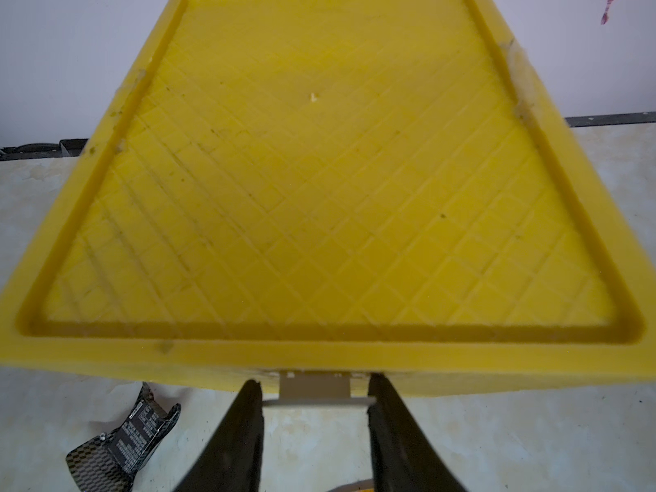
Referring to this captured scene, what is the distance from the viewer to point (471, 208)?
0.09 metres

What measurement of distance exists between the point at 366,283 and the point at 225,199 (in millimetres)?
56

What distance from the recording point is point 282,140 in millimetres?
108

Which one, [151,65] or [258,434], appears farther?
[151,65]

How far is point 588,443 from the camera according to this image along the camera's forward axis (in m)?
0.25

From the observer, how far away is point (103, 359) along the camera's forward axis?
7.1 cm

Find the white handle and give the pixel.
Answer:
[313, 387]

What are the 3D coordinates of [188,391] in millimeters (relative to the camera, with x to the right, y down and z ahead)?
(-139, 134, 271)

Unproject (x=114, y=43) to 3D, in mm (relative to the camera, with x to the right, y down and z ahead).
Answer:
(-280, -247, 337)

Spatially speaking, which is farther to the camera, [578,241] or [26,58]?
[26,58]

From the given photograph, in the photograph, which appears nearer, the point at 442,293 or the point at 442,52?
the point at 442,293

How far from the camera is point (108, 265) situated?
85mm

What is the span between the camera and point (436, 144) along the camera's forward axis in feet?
0.34

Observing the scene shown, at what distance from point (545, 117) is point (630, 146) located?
1.488 feet

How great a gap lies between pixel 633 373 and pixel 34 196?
0.60 metres

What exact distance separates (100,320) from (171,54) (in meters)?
0.13

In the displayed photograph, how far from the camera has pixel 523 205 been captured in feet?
0.29

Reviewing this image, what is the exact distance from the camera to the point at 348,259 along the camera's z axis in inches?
3.32
